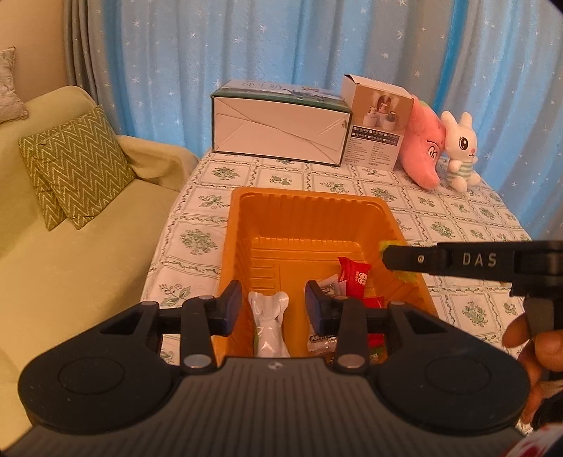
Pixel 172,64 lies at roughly 83.8 centimetres from the camera.
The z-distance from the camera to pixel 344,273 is 30.8 centimetres.
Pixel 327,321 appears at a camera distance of 9.6 centimetres.
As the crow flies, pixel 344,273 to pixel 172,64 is 99.1 centimetres.
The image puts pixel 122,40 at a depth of 76.6 centimetres.
